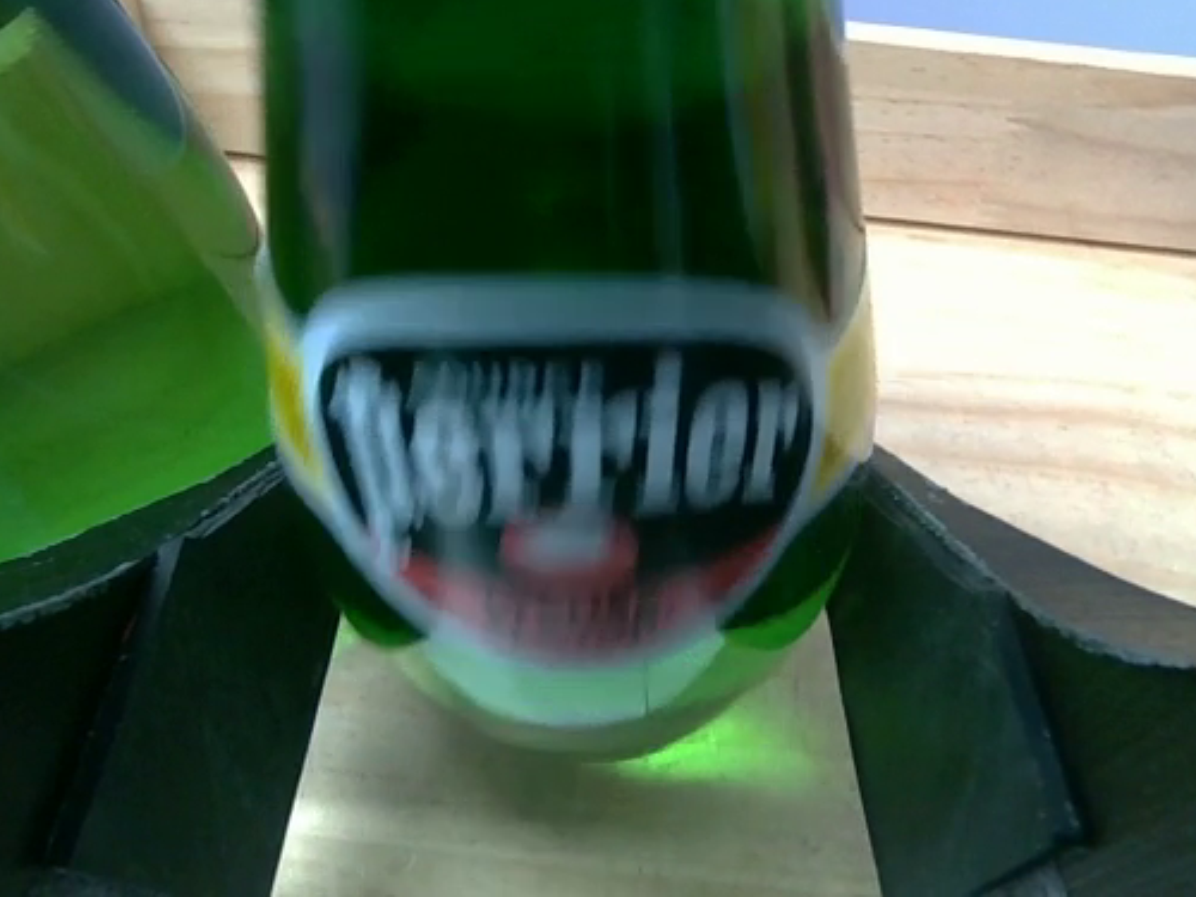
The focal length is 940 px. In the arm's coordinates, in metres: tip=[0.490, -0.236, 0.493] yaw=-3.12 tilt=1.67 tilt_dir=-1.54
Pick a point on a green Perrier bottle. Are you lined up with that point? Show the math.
Green Perrier bottle: pixel (570, 228)
Going straight down, the gripper lands at: (571, 595)
Offset right in the picture ≈ -0.005 m
Offset up in the picture ≈ -0.031 m, after correcting for the viewing angle (in raw pixels, the point is above the landing spot)
Picture right, in the arm's axes = (cos(yaw), sin(yaw)) = (cos(-3.12), sin(-3.12)) = (-1.000, -0.022)
Picture up, in the arm's axes = (-sin(yaw), cos(yaw)) = (0.022, -1.000)
Move = offset right * picture right + offset up * picture up = -0.005 * (-1.000, -0.022) + (-0.031) * (0.022, -1.000) = (0.004, 0.031) m
Goal = tip + move = (0.490, -0.236) + (0.004, 0.031) = (0.494, -0.205) m
Distance to move = sqrt(0.004^2 + 0.031^2) = 0.031 m
Lined up (within 0.02 m)? 0.031 >= 0.02, so no
